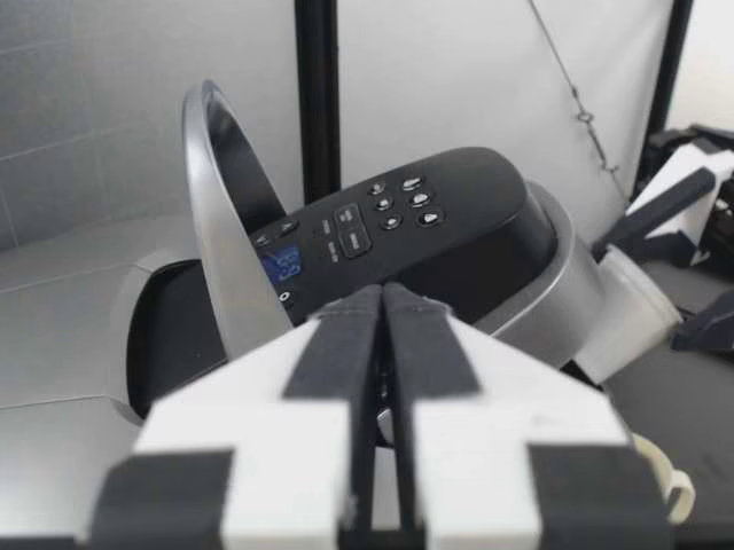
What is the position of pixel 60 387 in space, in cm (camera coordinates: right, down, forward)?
(-11.0, 3.9, 24.5)

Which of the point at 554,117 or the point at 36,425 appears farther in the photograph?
the point at 554,117

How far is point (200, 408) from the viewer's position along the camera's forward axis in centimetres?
6.7

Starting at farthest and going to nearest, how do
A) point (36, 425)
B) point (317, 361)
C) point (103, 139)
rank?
point (103, 139) > point (36, 425) > point (317, 361)

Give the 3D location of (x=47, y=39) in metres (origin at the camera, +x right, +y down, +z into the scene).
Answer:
(-0.161, -0.109, 0.343)

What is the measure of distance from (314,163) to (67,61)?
17.7 cm

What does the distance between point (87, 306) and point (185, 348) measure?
0.056m

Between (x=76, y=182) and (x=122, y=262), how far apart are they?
89mm

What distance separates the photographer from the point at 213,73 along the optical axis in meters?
0.423

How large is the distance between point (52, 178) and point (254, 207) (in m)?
0.132

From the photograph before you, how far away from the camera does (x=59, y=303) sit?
29.0 centimetres

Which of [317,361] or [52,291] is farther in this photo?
[52,291]

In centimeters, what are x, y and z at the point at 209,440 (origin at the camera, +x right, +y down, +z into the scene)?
(-1.5, 1.4, 6.2)

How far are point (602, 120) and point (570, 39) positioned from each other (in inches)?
5.44

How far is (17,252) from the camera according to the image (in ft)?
1.100

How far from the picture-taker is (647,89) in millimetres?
853

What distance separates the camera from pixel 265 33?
441mm

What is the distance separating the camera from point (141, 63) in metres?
0.386

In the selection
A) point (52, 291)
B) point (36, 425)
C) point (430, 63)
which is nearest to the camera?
point (36, 425)

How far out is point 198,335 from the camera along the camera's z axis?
26.4cm

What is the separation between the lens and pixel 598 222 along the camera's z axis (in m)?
0.888

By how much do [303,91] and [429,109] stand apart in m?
0.130
